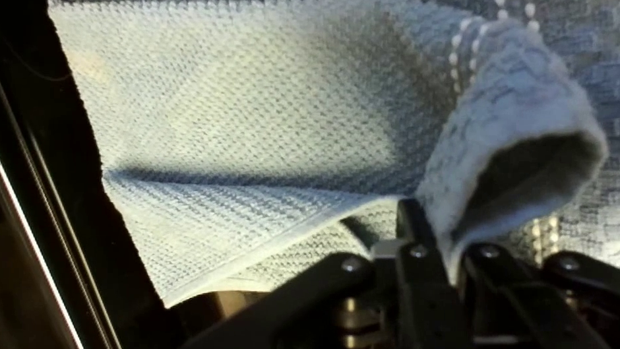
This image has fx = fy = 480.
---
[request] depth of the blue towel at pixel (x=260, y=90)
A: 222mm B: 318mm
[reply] A
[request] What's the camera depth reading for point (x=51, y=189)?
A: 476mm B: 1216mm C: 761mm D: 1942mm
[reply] A
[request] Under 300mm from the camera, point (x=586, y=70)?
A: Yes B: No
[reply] A
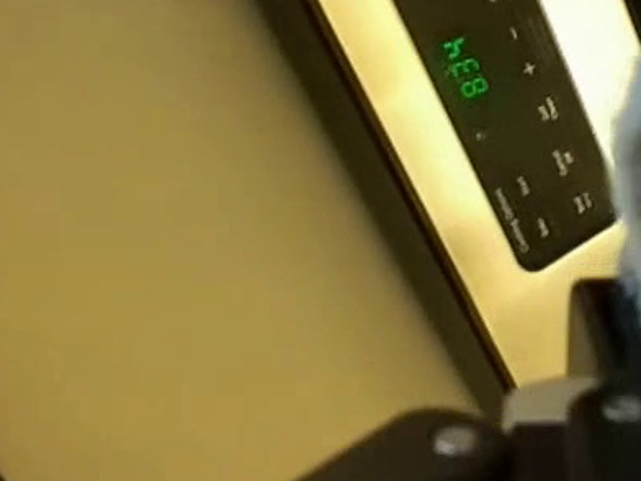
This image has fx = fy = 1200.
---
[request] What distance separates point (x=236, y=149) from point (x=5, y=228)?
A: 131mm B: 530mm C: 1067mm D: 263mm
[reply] A
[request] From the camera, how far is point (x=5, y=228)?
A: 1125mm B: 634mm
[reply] B
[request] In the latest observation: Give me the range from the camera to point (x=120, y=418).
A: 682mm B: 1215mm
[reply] A
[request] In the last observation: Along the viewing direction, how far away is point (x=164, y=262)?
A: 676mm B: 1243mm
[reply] A
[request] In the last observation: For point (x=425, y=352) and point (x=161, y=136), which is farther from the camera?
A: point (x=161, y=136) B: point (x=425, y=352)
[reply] B
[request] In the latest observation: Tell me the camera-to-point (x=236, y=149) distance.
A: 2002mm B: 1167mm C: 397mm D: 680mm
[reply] D
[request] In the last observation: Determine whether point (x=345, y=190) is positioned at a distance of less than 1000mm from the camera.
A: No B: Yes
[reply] B
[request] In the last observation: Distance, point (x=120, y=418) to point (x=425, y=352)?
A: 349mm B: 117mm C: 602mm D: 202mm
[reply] D
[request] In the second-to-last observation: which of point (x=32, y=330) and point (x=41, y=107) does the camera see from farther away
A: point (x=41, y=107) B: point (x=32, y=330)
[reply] B
